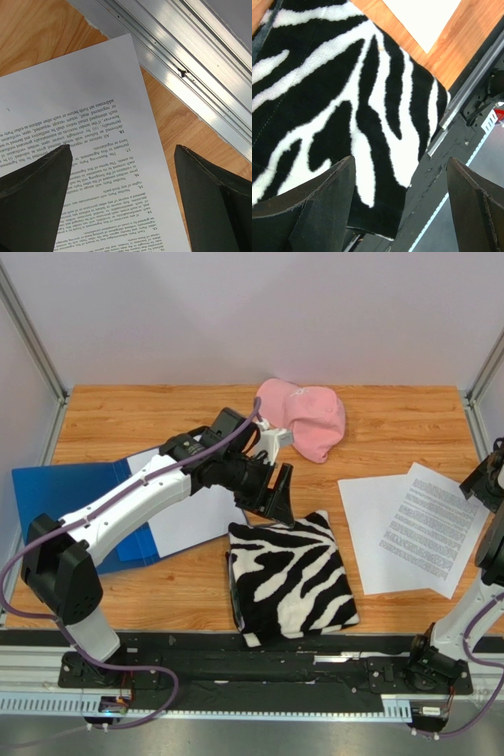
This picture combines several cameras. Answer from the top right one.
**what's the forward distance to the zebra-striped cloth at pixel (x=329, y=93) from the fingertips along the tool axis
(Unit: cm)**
11.2 centimetres

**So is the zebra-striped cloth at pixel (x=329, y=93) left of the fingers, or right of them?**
Left

